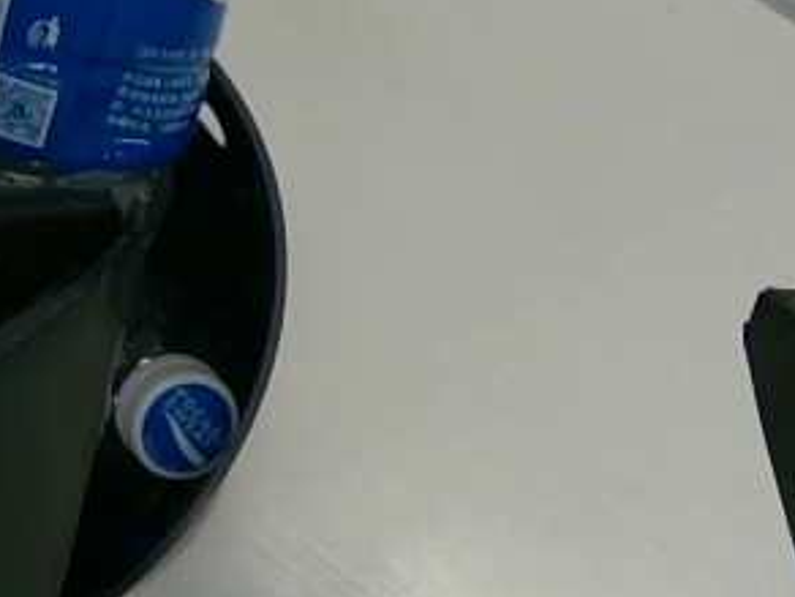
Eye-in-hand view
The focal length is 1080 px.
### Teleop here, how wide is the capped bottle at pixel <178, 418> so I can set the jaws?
3.5 centimetres.

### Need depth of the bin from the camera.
28.7 centimetres.

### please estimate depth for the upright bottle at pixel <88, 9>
22.3 centimetres.

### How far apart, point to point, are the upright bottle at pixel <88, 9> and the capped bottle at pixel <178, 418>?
11.8 centimetres.

